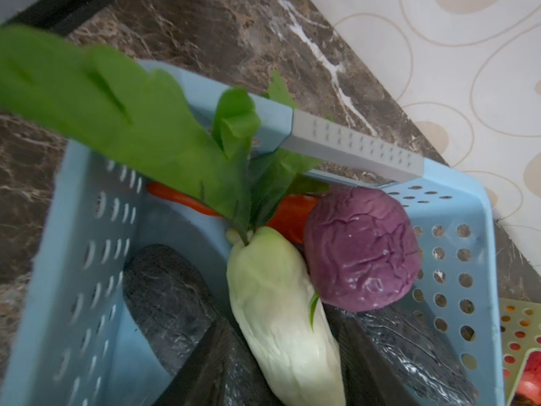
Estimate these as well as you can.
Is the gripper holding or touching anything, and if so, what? The gripper's fingers appear to be around the lower part of the pale vegetable, but it's unclear whether they are touching it.
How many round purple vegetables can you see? There is one round purple vegetable.
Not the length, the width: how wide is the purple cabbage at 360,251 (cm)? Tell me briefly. That'd be about 5.0 centimeters.
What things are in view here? Blue basket, pale leafy vegetable, purple cabbage, something orange-red, dark plastic-looking items, part of a yellowish basket, gripper fingers
